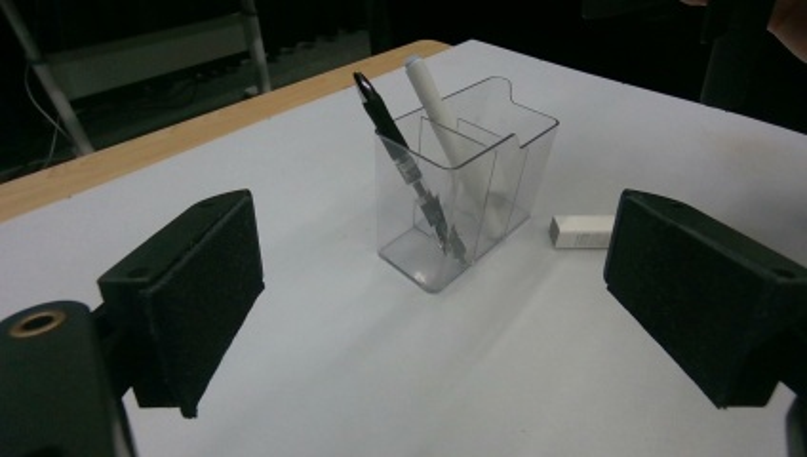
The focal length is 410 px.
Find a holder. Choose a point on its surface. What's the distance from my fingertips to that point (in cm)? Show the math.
Where the fingertips would meet: pixel (421, 210), depth ≈ 10.8 cm
Holder: pixel (480, 157), depth ≈ 22.8 cm
Ahead = object depth - fingertip depth = 22.8 - 10.8 = 12.0 cm
Right of the fingertips ≈ 3.8 cm
Down from the fingertips ≈ -3.5 cm
Straight-line distance = √(ahead² + right² + down²) = √(12.0² + 3.8² + (-3.5)²) = 13.1 cm
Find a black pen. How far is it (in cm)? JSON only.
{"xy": [377, 109], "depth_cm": 23.4}
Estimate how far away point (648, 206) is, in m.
0.089
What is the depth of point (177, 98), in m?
2.014
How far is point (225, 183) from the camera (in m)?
0.373
